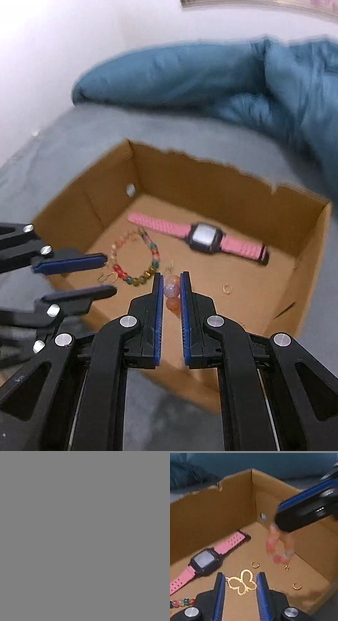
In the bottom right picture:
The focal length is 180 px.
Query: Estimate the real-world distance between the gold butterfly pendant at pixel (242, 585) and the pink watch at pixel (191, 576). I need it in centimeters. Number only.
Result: 8.0
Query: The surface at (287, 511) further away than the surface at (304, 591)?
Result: No.
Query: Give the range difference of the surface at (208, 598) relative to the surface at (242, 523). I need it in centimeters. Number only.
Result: -25.2
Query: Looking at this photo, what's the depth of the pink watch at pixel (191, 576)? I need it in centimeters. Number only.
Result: 26.2
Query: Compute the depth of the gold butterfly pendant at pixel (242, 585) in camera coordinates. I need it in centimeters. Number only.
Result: 25.8
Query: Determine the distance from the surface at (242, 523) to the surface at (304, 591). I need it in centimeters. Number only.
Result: 17.3
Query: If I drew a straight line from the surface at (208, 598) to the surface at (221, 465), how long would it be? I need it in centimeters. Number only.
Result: 36.8
